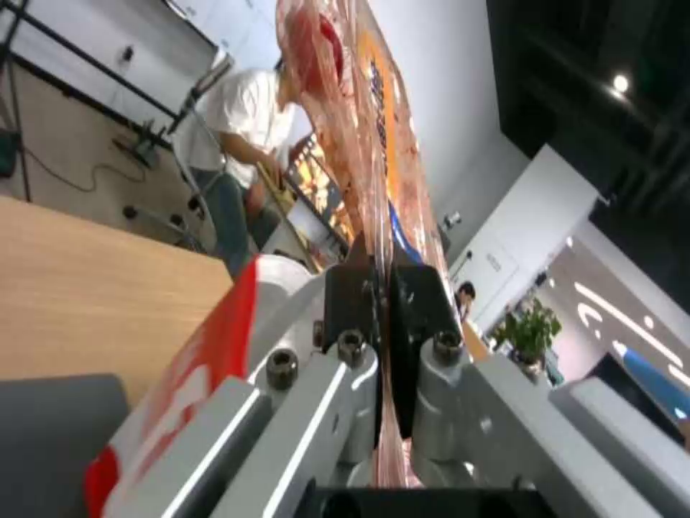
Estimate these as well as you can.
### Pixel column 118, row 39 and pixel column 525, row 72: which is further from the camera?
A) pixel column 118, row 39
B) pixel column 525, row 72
B

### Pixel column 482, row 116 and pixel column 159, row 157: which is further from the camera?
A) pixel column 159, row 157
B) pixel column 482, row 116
B

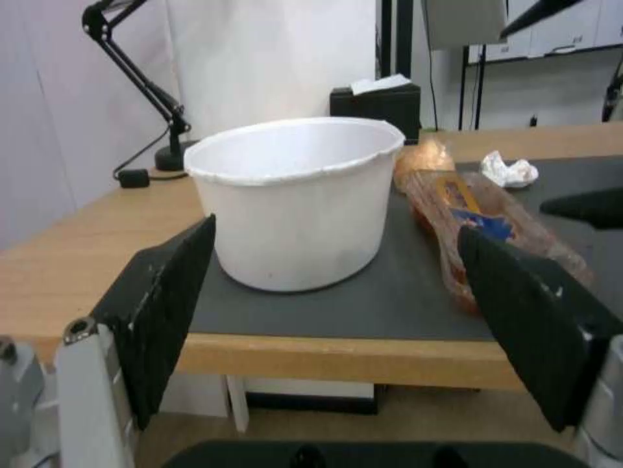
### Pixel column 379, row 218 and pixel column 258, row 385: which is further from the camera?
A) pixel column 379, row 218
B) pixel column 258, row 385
B

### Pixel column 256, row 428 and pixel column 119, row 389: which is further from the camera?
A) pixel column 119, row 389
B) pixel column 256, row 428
B

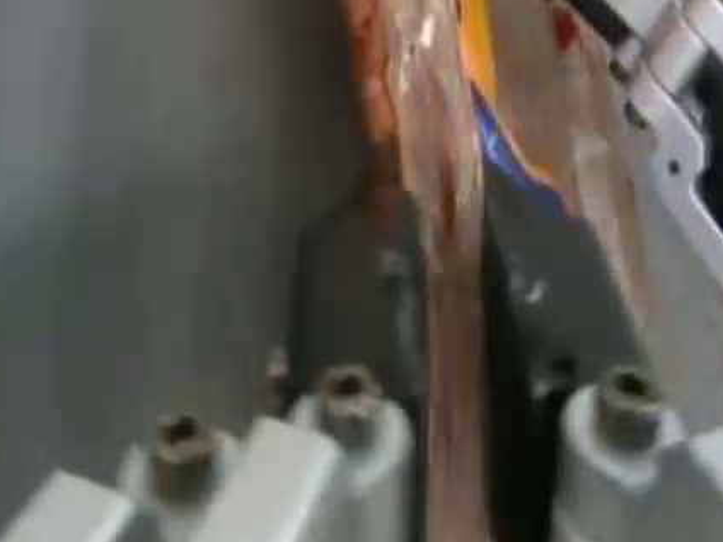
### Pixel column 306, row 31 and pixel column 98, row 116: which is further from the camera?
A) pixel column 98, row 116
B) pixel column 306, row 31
B

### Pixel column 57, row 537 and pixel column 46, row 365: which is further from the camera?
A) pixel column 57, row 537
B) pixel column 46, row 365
B

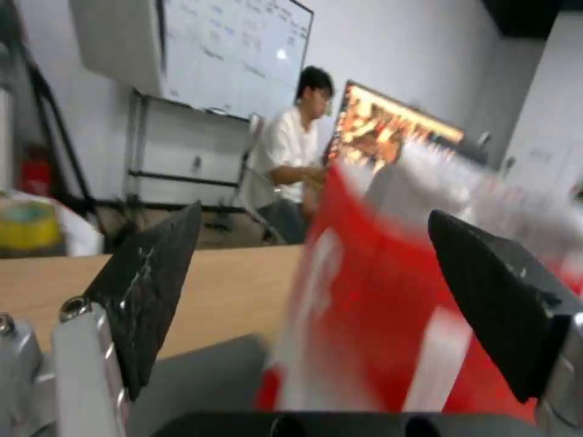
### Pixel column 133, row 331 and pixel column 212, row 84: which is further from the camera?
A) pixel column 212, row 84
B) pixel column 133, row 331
A

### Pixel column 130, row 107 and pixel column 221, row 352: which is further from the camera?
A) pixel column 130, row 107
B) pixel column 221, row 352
A

